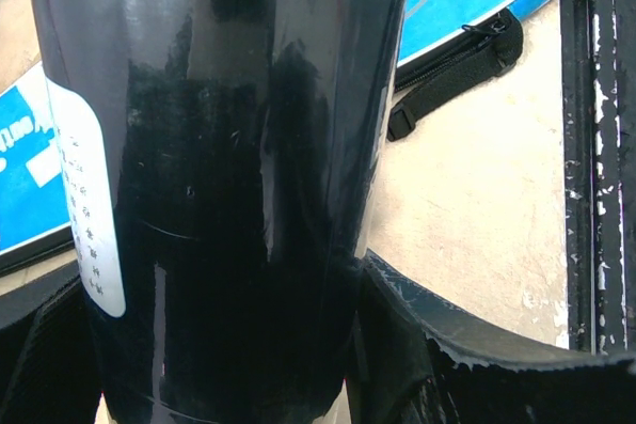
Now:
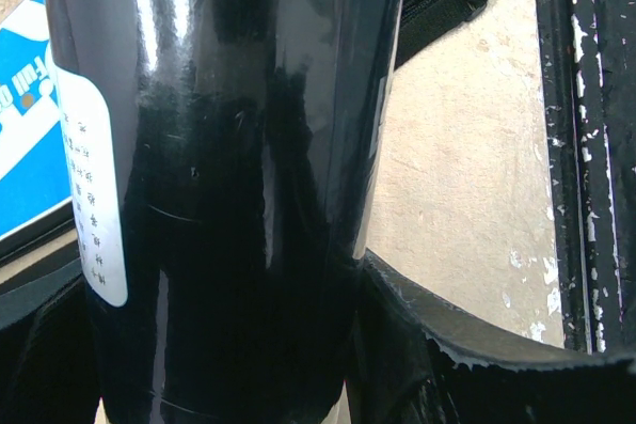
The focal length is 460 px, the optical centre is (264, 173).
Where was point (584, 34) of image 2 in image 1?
[605, 98]
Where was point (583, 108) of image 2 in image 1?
[600, 165]
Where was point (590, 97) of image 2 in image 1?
[607, 156]
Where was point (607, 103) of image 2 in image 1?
[623, 162]
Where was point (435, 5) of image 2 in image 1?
[468, 60]
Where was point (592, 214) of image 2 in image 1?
[604, 264]
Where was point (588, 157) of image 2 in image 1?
[602, 211]
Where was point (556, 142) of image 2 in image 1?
[573, 194]
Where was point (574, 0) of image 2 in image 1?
[597, 66]
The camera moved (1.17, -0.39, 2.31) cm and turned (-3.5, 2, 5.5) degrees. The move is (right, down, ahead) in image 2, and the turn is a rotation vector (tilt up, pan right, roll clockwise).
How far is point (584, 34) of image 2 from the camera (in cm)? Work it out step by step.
In image 1: (605, 98)
Lens distortion: small
With the camera's turn undone = (605, 98) rotated by (3.5, -2, -5.5) degrees = (575, 40)
Shift in x = 575 - 584 = -9 px, too small to triangulate
Depth by eye ≈ 23.0 cm
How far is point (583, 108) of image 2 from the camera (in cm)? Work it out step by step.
In image 1: (600, 165)
Lens distortion: small
With the camera's turn undone = (600, 165) rotated by (3.5, -2, -5.5) degrees = (574, 107)
Shift in x = 574 - 583 = -9 px, too small to triangulate
Depth by eye ≈ 22.6 cm
